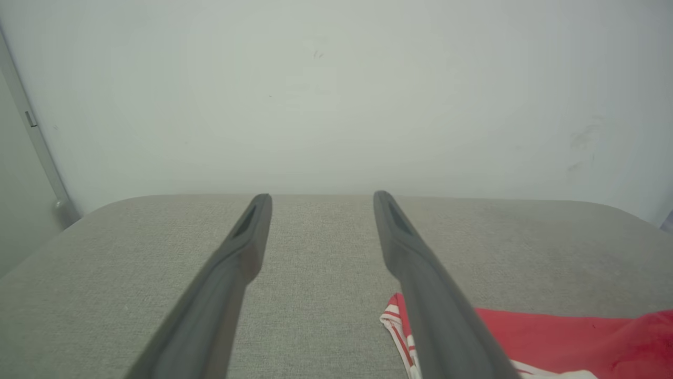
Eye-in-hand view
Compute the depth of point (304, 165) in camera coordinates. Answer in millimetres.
663 mm
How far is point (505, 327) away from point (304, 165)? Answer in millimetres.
516 mm
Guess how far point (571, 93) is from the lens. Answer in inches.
24.8 in
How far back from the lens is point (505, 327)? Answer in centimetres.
25.5 cm
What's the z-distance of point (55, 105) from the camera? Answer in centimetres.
56.7 cm
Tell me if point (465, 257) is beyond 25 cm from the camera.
yes
